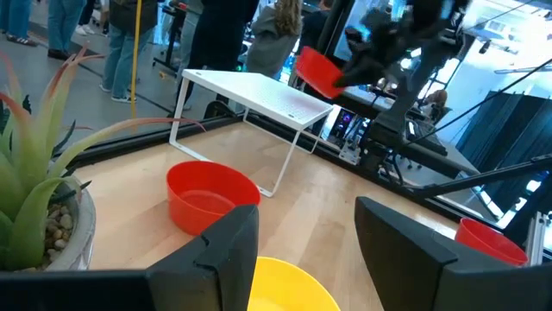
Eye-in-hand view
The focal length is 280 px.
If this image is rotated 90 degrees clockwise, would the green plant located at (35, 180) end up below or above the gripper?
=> above
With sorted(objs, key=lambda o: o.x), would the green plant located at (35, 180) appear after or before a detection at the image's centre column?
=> before
